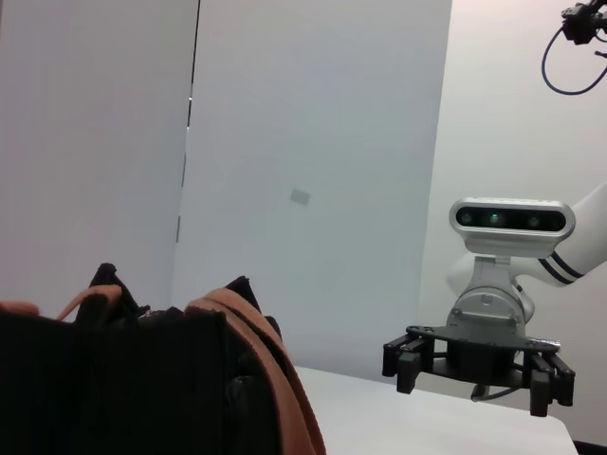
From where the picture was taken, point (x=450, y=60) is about 231 centimeters away.
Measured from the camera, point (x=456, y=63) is 231 centimeters away.
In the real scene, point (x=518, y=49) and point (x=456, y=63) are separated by 23 centimeters, point to point.
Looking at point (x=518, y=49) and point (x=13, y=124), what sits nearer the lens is point (x=13, y=124).
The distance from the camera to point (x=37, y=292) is 69 centimeters.
